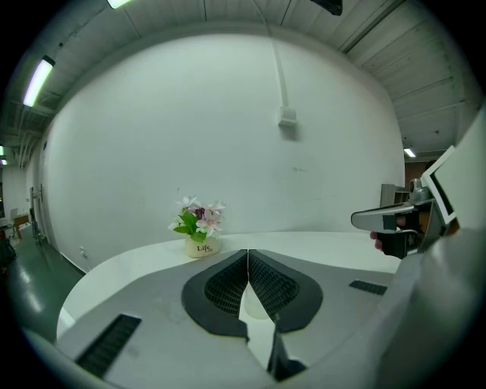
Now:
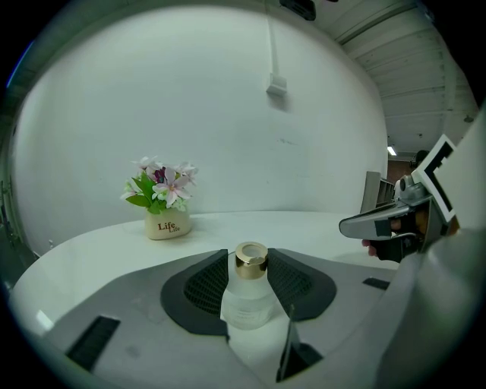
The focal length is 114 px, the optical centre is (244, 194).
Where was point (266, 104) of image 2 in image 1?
[278, 137]
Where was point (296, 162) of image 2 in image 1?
[308, 187]
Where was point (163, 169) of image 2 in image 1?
[202, 209]
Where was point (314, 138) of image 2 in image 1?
[325, 162]
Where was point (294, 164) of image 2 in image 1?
[306, 189]
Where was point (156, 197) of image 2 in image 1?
[199, 231]
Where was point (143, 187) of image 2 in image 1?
[185, 219]
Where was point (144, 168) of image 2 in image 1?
[187, 207]
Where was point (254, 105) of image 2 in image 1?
[268, 140]
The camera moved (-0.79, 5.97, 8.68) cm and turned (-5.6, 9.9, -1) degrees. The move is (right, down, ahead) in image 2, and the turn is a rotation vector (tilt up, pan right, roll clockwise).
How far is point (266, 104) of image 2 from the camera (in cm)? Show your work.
Match in image 1: (278, 137)
Lens distortion: too large to triangulate
Depth by eye ≈ 40.2 cm
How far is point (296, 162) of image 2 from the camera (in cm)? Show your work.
Match in image 1: (308, 187)
Lens distortion: too large to triangulate
Depth by eye ≈ 48.6 cm
